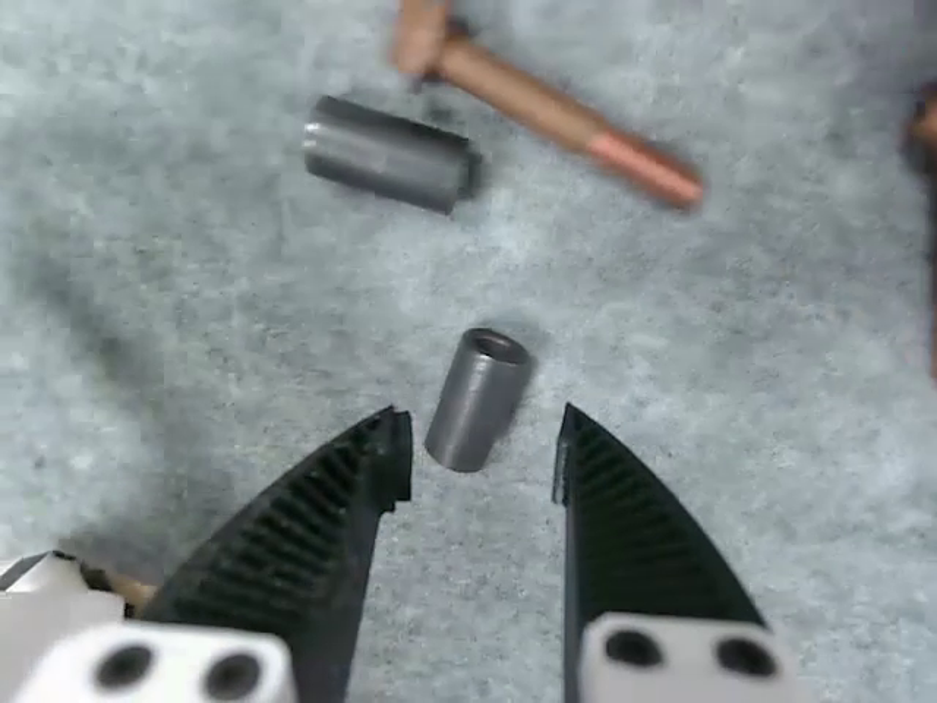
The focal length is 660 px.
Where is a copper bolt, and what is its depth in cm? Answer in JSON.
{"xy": [542, 101], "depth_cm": 13.8}
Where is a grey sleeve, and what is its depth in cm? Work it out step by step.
Position in the image: (478, 400)
Endpoints: (454, 471), (503, 336)
Size in pixels = sqrt((503 - 454)^2 + (471 - 336)^2) = 144 px
Actual size ≈ 3.7 cm
Depth = focal length * actual size / size in pixels = 660 * 3.7 / 144 = 17.0 cm
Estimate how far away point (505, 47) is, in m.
0.142
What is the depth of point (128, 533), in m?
0.202
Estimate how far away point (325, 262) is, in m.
0.165
